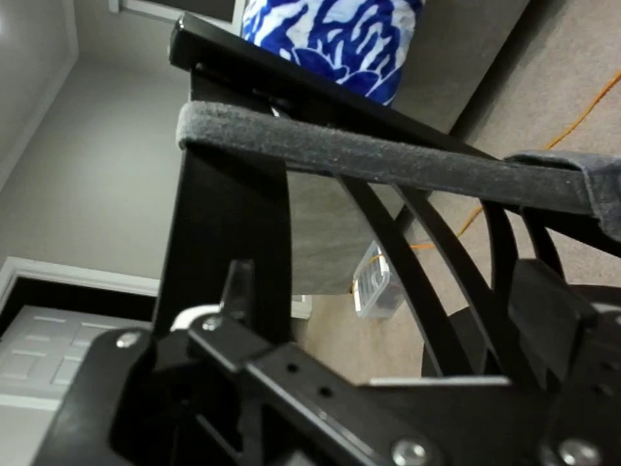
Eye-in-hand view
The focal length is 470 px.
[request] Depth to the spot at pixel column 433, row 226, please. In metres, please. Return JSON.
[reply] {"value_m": 0.3}
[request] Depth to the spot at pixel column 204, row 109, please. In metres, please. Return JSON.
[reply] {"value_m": 0.2}
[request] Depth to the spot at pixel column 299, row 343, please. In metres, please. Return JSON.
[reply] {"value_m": 3.5}
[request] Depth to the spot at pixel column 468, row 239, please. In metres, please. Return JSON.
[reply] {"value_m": 1.6}
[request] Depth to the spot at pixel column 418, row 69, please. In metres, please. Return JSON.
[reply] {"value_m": 1.4}
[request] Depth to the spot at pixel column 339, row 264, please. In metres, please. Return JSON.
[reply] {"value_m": 2.1}
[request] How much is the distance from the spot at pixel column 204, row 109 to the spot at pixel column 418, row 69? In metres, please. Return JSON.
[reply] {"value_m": 1.3}
